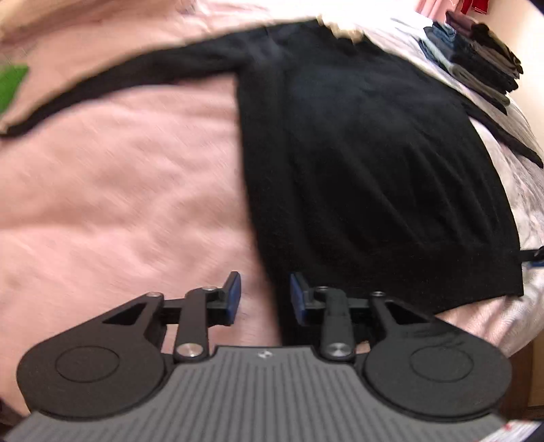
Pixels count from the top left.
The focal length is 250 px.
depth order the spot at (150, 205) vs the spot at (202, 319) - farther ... The spot at (150, 205).
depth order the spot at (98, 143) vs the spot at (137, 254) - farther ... The spot at (98, 143).
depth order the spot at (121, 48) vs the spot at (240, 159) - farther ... The spot at (121, 48).
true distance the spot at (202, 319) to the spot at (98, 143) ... 9.3 inches.
